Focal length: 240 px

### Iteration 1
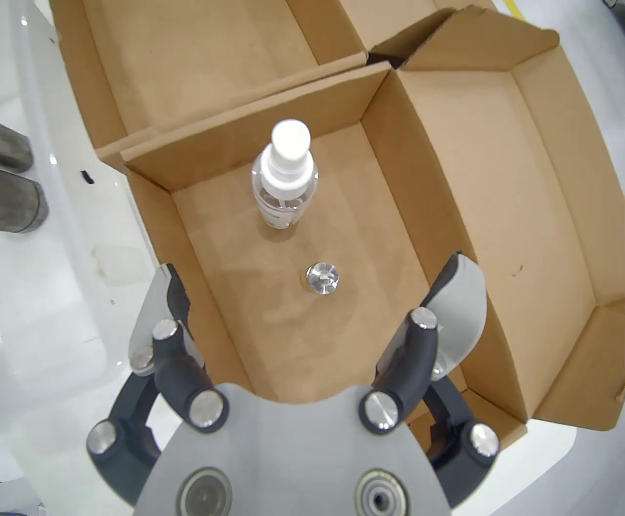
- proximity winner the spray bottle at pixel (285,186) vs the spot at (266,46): The spray bottle at pixel (285,186)

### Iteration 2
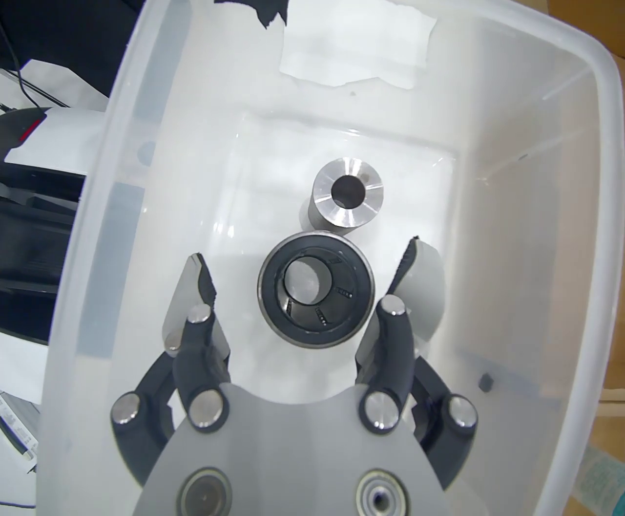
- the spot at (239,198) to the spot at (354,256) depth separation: 6.9cm

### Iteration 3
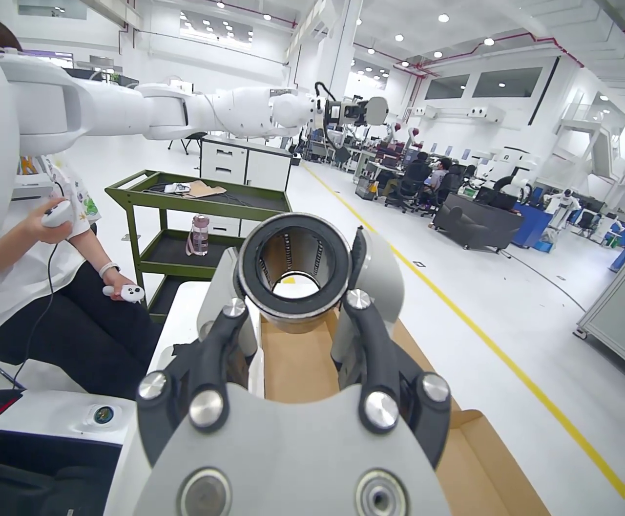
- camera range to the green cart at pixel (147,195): 85.8cm
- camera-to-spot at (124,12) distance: 489.1cm
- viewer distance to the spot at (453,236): 319.3cm

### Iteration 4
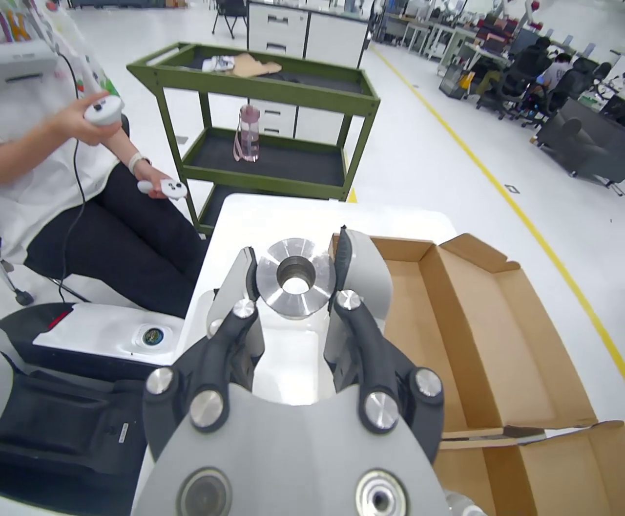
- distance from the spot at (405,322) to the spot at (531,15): 529.1cm
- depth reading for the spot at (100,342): 54.3cm
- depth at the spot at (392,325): 41.4cm

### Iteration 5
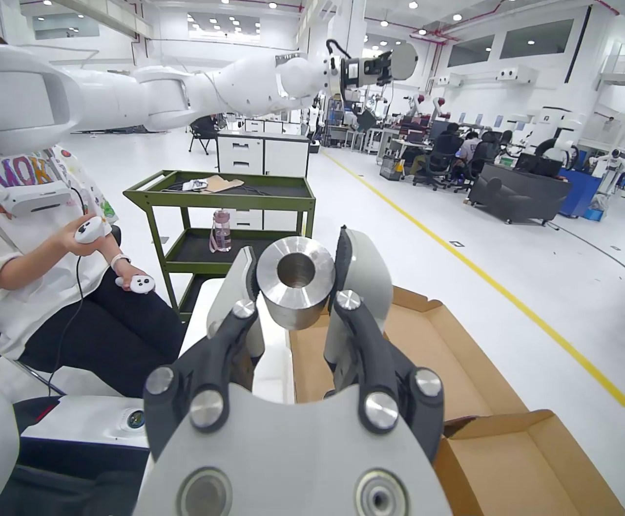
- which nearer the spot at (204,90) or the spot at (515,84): The spot at (204,90)
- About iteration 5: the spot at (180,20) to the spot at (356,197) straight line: 657.6cm
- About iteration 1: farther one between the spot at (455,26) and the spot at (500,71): The spot at (500,71)

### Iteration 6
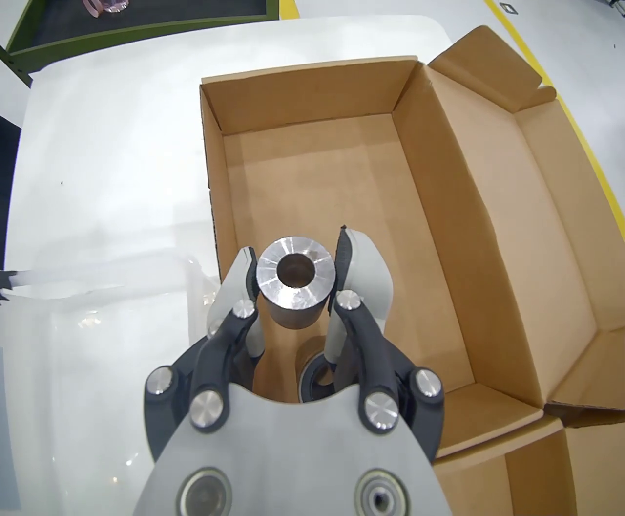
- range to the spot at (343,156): 25.7cm
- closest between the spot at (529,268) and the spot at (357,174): The spot at (529,268)
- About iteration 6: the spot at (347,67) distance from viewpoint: 20.8cm
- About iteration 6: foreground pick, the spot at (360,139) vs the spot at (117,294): The spot at (117,294)
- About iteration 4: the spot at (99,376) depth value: 58.8cm
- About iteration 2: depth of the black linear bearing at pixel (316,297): 16.7cm
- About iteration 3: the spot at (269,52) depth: 586.8cm
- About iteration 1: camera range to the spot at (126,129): 21.4cm
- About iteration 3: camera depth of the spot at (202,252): 121.4cm
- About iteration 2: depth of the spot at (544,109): 10.8cm
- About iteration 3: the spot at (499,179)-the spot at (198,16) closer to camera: The spot at (499,179)
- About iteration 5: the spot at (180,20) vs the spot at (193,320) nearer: The spot at (193,320)
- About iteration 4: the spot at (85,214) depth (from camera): 54.0cm
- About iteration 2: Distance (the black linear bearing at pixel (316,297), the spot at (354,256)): 7.4cm
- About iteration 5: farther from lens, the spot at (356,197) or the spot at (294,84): The spot at (356,197)
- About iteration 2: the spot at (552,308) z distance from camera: 9.1cm
